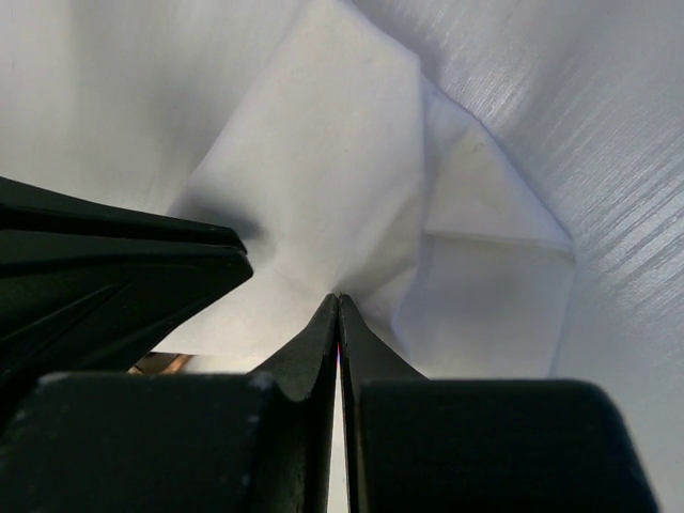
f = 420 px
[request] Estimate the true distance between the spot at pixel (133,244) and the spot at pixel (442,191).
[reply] 8.5 cm
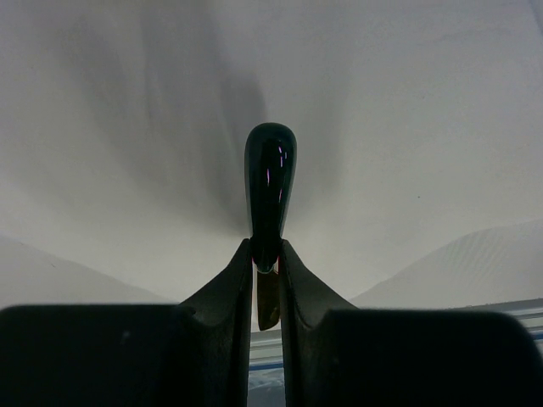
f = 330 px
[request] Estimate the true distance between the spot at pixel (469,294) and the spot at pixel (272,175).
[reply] 19.7 cm
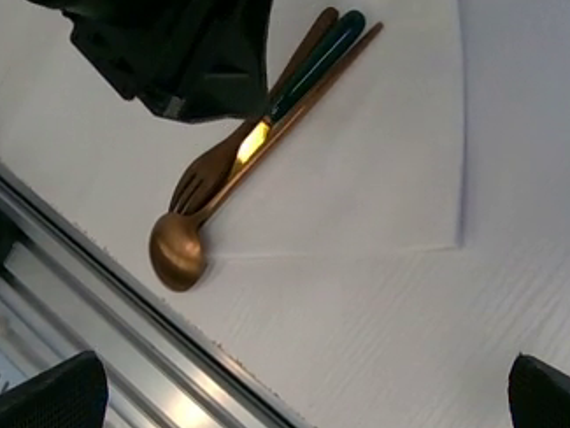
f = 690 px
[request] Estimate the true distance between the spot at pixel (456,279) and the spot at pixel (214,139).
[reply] 18.1 cm
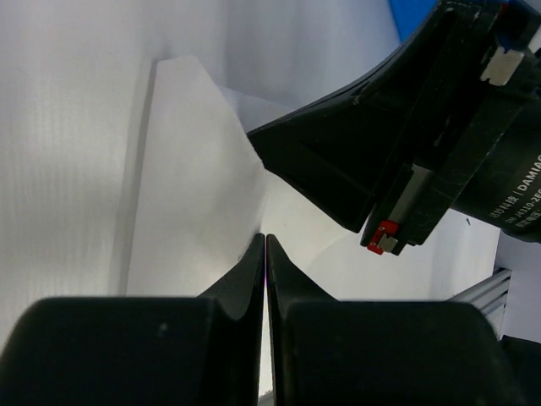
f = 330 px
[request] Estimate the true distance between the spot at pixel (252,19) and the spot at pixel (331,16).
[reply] 7.6 cm
